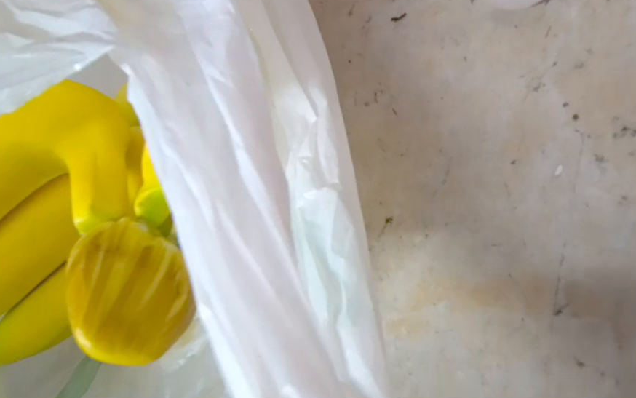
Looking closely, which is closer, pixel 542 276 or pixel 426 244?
pixel 542 276

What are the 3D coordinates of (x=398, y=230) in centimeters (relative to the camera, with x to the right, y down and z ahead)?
(3.2, 1.2, 18.6)

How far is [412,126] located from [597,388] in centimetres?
11.0

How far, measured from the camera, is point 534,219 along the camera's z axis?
153 millimetres

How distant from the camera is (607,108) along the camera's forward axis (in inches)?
5.78

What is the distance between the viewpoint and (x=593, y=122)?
149 mm

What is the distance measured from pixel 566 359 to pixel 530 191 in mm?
52

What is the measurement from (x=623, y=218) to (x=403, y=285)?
3.02 inches

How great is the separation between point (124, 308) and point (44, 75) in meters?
0.072

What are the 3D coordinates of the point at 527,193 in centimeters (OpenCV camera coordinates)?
(7.0, -0.1, 15.6)

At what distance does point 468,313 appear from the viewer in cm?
15.9

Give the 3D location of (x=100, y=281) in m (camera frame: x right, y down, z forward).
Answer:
(-0.067, 0.025, 0.161)

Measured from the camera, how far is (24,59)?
6.64 inches

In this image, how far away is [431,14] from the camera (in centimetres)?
20.3

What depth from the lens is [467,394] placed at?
0.498 feet

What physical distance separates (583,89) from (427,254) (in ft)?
0.240

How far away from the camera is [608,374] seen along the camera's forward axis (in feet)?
0.415

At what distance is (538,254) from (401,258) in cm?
5.1

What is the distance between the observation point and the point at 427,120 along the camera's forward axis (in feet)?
0.625
